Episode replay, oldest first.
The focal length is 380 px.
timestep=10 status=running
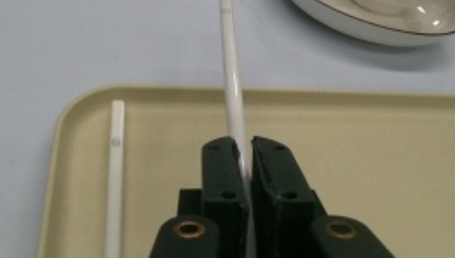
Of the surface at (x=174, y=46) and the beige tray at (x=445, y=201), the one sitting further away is the surface at (x=174, y=46).
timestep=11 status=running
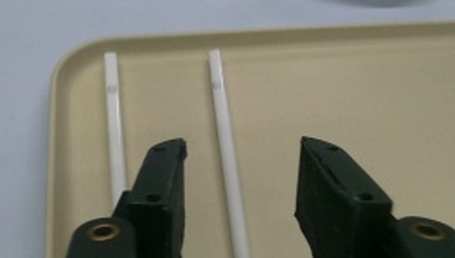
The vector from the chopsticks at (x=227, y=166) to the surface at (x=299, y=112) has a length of 5.8 centimeters.
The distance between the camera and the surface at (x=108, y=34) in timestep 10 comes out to 26.6 centimeters.
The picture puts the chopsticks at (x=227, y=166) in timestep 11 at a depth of 17.9 centimeters.
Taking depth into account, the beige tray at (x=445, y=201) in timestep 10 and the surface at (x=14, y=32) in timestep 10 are 28.6 centimeters apart.
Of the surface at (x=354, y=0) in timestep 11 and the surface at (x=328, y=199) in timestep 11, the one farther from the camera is the surface at (x=354, y=0) in timestep 11.
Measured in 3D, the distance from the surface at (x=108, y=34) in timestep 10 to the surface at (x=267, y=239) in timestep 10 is 22.7 centimeters.
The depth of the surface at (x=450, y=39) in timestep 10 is 37.1 centimeters.
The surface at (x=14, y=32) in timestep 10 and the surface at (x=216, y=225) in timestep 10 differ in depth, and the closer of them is the surface at (x=216, y=225) in timestep 10.
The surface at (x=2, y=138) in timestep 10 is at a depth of 18.4 centimeters.
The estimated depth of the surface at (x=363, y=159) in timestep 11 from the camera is 19.6 centimeters.
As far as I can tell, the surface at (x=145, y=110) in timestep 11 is 19.6 centimeters from the camera.
